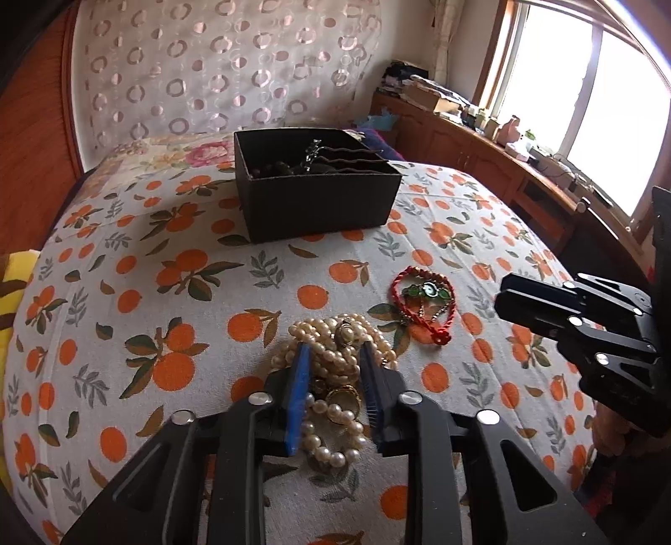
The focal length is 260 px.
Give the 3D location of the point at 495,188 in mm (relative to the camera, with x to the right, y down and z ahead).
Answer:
(875, -530, 1143)

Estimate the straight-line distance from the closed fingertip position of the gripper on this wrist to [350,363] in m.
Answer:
0.01

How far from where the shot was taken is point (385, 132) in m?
1.66

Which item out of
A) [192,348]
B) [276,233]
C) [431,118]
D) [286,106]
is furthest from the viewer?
[286,106]

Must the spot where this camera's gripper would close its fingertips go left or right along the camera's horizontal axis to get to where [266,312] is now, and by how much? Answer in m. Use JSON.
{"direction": "left", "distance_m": 0.043}

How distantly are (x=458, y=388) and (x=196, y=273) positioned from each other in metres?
0.20

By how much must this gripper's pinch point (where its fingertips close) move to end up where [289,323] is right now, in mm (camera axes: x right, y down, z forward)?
(-28, -11, 28)

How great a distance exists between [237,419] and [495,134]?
1.87m

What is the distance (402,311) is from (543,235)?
139.9cm

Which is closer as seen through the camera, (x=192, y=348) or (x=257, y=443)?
(x=257, y=443)

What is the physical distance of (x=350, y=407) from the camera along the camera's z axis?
0.416 ft

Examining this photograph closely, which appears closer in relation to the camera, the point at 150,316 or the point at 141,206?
the point at 150,316

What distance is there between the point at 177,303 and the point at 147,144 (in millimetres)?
1293

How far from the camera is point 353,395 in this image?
0.13 m

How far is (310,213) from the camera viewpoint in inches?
7.71

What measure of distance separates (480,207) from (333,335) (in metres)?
0.34

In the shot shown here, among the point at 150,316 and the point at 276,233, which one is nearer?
the point at 150,316

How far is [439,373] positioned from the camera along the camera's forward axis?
0.15 meters

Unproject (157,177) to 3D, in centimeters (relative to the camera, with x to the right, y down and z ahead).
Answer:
(-22.9, -13.9, 25.2)

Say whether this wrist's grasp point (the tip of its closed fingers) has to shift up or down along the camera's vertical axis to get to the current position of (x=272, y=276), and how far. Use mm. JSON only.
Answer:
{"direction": "up", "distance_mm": 41}

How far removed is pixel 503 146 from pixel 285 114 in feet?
5.31

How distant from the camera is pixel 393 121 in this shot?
1.64m

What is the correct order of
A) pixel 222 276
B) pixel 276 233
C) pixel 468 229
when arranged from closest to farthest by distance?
pixel 222 276 → pixel 276 233 → pixel 468 229

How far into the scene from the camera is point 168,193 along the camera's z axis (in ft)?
0.76

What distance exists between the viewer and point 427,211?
0.28m

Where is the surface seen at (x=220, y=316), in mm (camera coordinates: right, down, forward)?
(-72, 20, 152)

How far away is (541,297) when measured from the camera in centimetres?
11.6
